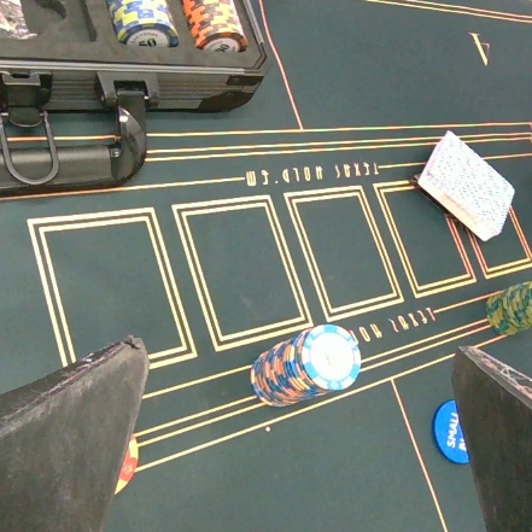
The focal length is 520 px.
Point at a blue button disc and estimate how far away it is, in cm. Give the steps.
Pixel: (450, 440)
Edges: (441, 406), (455, 462)
Size in pixels = √((455 - 441)² + (462 - 406)²) = 58 px
Physical size ≈ 4.4 cm
Depth = focal length · physical size / size in pixels = 520 · 4.4 / 58 = 39.4 cm
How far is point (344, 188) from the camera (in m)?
0.44
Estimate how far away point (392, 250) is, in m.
0.45
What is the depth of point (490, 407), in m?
0.12
